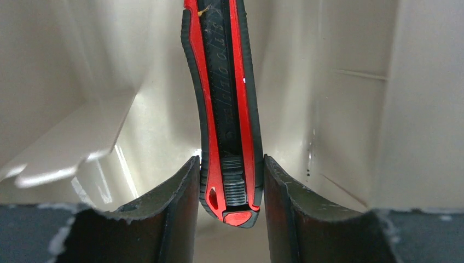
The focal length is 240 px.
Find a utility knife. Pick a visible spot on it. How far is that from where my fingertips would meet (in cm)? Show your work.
Where the fingertips would meet: at (232, 161), depth ≈ 14.9 cm
Utility knife: at (227, 109), depth ≈ 12.4 cm
Forward = object depth - fingertip depth = 12.4 - 14.9 = -2.5 cm
Right of the fingertips ≈ -0.2 cm
Down from the fingertips ≈ -3.0 cm
Straight-line distance = √(forward² + right² + down²) = √((-2.5)² + (-0.2)² + (-3.0)²) = 3.9 cm
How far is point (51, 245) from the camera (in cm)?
3.1
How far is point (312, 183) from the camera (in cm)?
25.9
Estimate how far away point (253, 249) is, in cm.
21.7
